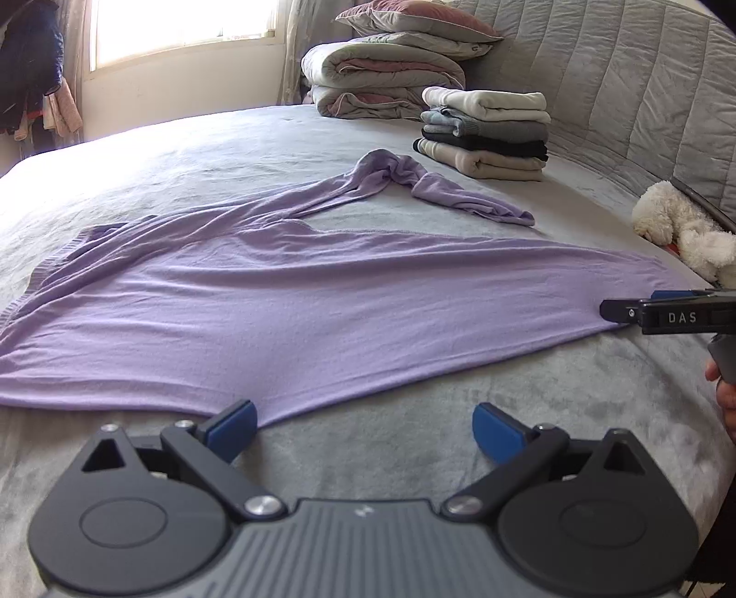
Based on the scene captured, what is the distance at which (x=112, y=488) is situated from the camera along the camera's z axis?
5.3 centimetres

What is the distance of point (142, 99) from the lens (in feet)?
5.38

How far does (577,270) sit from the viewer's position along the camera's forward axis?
0.27m

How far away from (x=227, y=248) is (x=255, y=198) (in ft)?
0.35

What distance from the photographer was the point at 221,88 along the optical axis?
1.85 m

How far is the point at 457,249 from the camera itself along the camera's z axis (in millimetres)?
274

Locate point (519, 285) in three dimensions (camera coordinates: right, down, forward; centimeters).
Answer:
(12.0, -2.9, 24.5)

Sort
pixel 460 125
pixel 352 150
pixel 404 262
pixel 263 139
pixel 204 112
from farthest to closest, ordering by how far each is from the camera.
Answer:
1. pixel 204 112
2. pixel 263 139
3. pixel 352 150
4. pixel 460 125
5. pixel 404 262

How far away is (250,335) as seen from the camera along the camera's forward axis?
18.5cm

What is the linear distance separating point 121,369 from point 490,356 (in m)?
0.21

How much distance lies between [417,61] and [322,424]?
3.863ft

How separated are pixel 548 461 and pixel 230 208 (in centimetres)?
31.5

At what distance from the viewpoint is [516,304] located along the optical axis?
22.6 cm

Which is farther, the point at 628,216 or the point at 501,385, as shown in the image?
the point at 628,216

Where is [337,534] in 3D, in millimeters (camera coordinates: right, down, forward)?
(-4, 36, 52)

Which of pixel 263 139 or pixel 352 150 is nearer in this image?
pixel 352 150

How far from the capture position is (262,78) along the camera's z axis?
6.266 ft

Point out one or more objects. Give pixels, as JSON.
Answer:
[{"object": "quilted headboard", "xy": [644, 92]}, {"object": "white plush toy", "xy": [676, 230]}]
